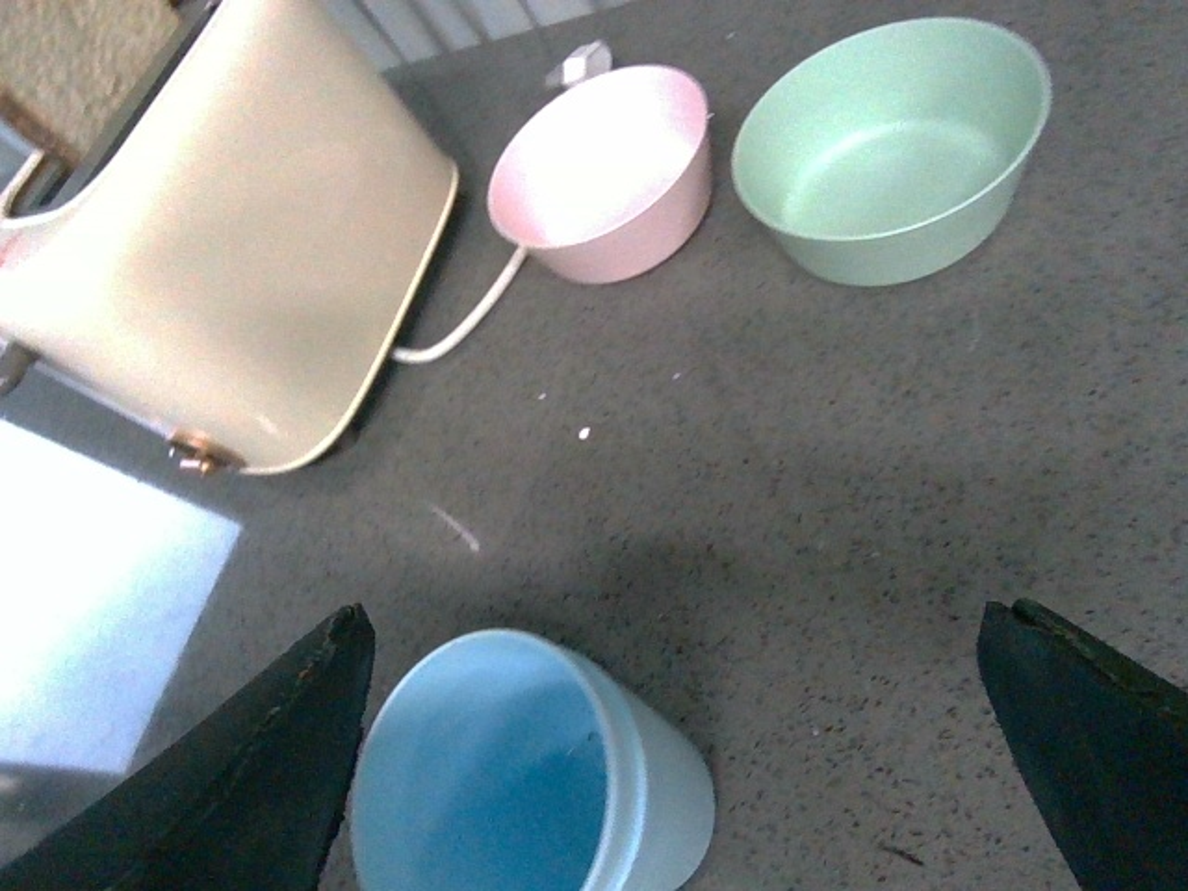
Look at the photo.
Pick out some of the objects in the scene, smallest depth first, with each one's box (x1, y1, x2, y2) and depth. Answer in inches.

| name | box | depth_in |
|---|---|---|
| cream toaster | [0, 0, 458, 473] | 12.7 |
| green cup | [731, 19, 1051, 286] | 13.0 |
| pink cup | [488, 65, 711, 284] | 15.7 |

